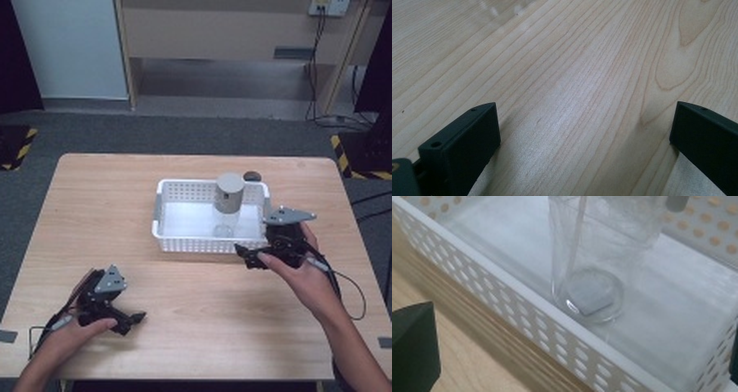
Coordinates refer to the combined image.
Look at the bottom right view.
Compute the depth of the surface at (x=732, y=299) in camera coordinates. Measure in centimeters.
That's 24.5 centimeters.
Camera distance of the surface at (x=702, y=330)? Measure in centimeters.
About 22.9 centimeters from the camera.
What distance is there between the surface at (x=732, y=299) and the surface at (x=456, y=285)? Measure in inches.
Close to 8.3 inches.
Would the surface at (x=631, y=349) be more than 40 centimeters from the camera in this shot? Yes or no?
no
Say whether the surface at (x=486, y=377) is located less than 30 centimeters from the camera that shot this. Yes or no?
yes
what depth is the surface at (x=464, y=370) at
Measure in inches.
Roughly 8.2 inches from the viewpoint.
